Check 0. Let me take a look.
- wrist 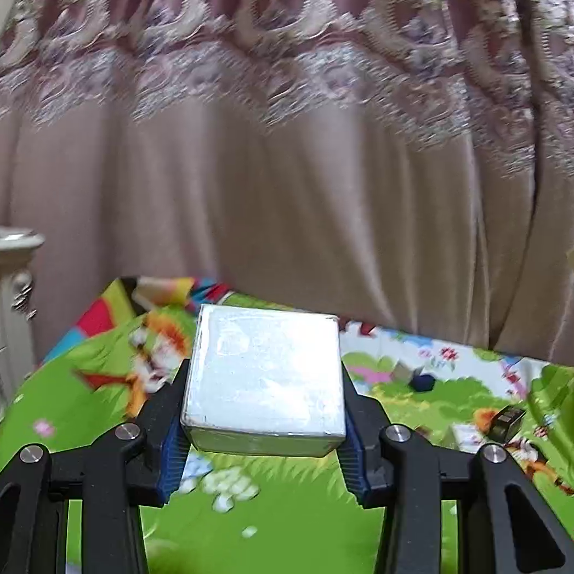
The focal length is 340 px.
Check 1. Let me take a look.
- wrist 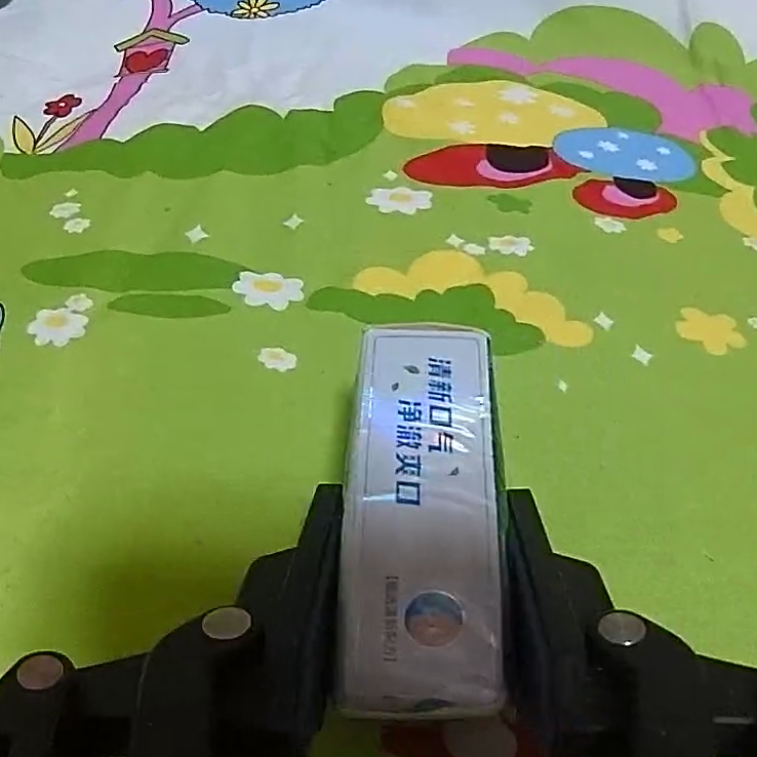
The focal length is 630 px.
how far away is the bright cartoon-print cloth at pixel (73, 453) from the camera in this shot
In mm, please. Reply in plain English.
135 mm.
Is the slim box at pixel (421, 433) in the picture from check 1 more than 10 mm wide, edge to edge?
yes
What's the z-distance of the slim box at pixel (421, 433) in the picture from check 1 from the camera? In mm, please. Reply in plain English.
The depth is 107 mm.
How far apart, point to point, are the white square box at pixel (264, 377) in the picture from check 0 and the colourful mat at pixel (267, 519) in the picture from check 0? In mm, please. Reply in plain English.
264 mm or so.
